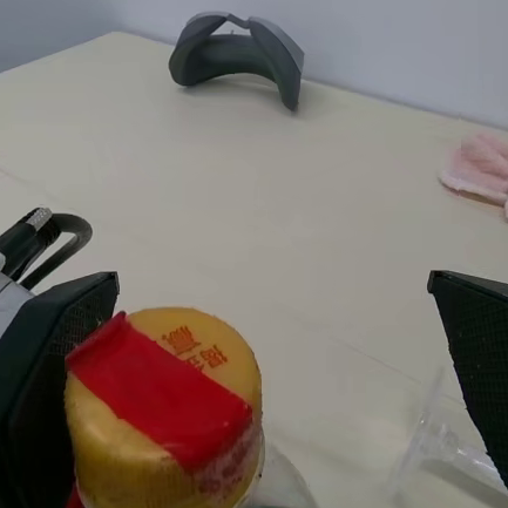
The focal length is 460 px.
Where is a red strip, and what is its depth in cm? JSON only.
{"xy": [188, 413], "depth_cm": 6.2}
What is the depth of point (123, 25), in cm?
77.6
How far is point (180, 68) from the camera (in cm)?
58.5
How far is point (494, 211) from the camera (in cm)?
42.2
